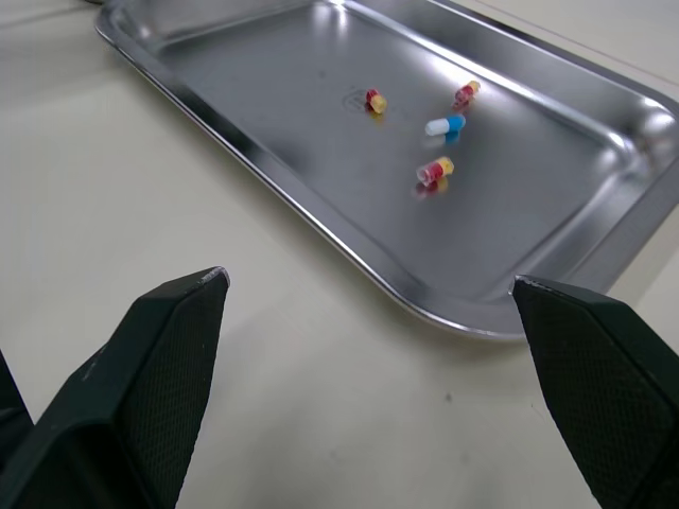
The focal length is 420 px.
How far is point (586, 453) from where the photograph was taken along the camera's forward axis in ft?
0.240

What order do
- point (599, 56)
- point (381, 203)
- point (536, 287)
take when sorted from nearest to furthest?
point (536, 287) < point (381, 203) < point (599, 56)

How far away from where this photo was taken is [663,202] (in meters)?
0.167

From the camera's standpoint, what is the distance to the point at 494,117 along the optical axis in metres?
0.238

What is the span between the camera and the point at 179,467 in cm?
7.1

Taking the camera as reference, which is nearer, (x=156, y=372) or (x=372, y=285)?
(x=156, y=372)

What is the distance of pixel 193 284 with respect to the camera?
85 mm

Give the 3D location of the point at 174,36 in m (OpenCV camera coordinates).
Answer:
(-0.108, -0.146, 0.268)

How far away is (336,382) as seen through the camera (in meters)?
0.136

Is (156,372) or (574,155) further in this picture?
(574,155)

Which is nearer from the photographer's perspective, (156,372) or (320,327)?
(156,372)

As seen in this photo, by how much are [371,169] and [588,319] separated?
14.3 cm

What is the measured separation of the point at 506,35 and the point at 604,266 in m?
0.183

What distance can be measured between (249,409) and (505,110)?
0.218 m

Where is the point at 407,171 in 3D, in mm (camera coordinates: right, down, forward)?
(34, -43, 203)

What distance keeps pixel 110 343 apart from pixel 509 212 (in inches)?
6.81

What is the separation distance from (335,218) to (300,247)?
0.096 ft

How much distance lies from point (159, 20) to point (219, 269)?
238mm

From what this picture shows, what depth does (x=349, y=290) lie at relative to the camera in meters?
0.159

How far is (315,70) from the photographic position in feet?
0.845

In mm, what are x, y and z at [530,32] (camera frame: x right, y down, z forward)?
(150, -178, 319)

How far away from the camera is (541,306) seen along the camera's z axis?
90 millimetres

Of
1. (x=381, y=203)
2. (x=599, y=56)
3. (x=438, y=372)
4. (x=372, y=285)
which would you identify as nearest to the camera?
(x=438, y=372)
